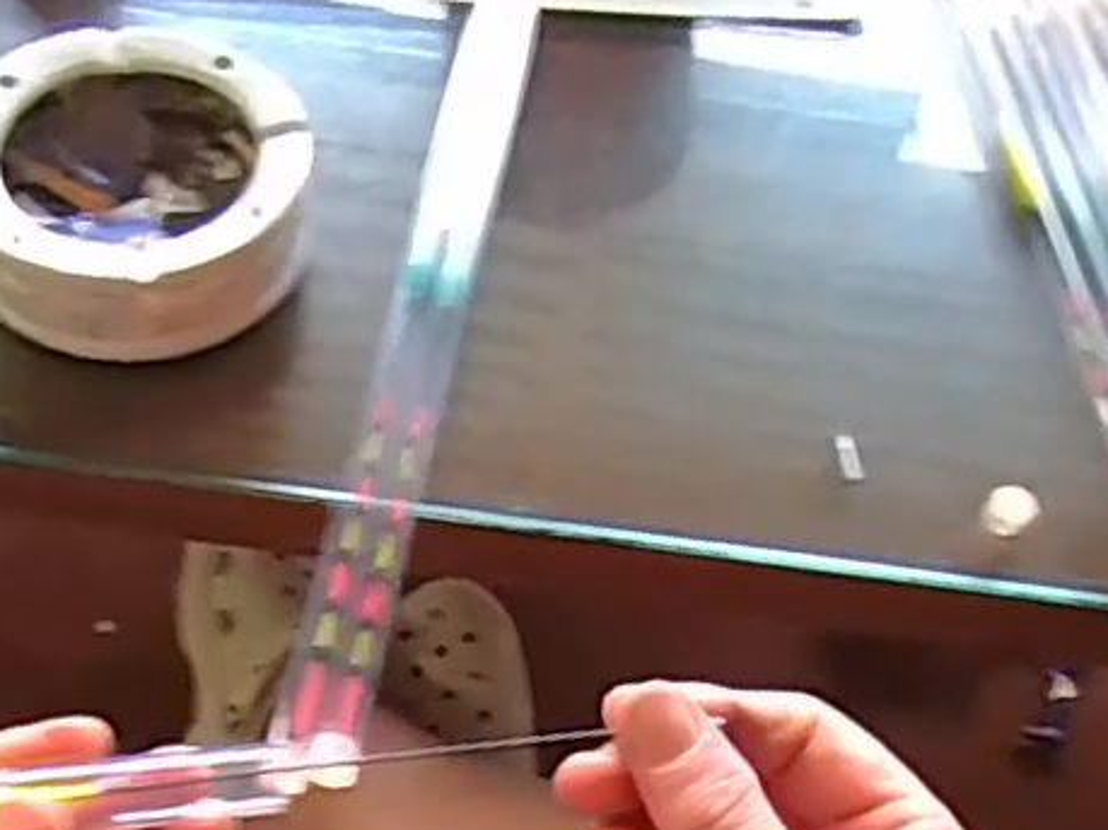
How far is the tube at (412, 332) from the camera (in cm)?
57.0
